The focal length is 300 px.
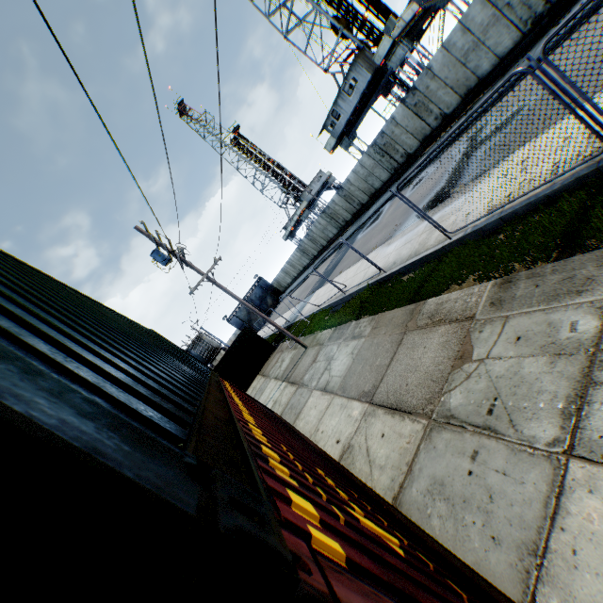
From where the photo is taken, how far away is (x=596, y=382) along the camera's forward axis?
123 inches

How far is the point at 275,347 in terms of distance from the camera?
24438 mm

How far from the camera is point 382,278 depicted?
11805 mm

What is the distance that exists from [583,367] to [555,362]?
0.32 m

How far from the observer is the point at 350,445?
636 centimetres

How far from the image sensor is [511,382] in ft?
13.1

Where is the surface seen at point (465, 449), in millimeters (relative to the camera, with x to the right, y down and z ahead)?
(2155, 1945, 3951)

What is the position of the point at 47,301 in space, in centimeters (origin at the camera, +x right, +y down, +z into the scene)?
(-172, 0, 204)

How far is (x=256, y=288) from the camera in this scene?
59.7 meters

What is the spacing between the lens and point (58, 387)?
0.61 m

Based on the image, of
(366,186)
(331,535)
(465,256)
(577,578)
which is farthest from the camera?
(366,186)

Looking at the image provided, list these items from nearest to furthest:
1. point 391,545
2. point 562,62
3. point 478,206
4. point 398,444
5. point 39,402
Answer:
point 39,402
point 391,545
point 398,444
point 478,206
point 562,62

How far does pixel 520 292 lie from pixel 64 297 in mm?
6214

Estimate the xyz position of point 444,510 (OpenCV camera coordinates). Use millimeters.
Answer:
(1748, 2555, 3691)

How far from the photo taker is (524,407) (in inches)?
143

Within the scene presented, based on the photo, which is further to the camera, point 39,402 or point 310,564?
point 310,564

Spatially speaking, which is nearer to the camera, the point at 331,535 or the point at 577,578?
the point at 331,535

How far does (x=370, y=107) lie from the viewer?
27.4 m

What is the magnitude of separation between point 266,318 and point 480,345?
427 inches

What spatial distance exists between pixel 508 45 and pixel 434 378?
59.9 ft

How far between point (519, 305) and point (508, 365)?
1.10 metres

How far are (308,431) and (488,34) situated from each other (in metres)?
19.8

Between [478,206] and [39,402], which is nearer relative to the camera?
[39,402]
